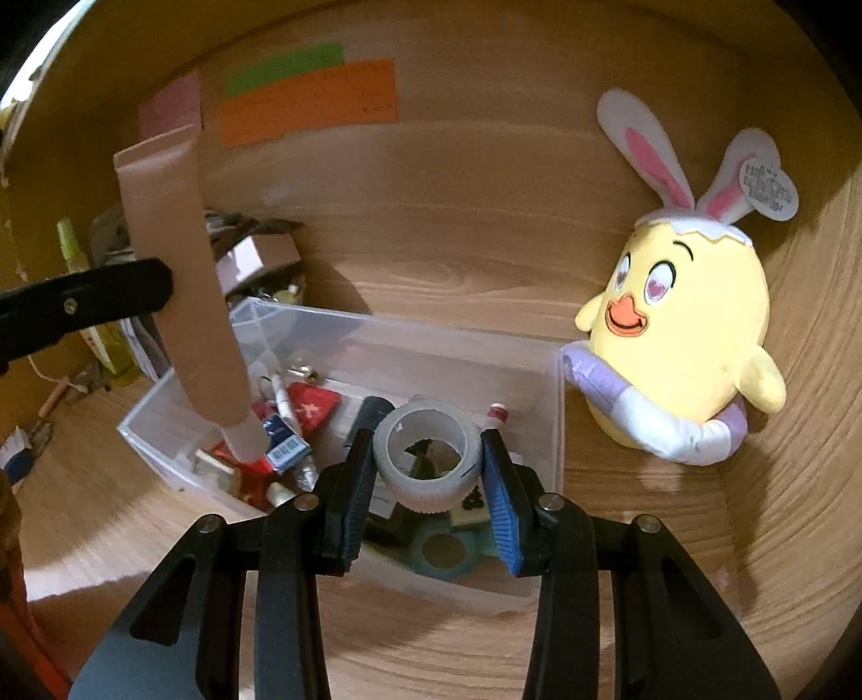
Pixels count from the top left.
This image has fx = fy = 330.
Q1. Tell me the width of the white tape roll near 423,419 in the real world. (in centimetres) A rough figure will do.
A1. The white tape roll near 423,419: about 4 centimetres.

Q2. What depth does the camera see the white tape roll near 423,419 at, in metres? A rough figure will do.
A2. About 0.12 metres.

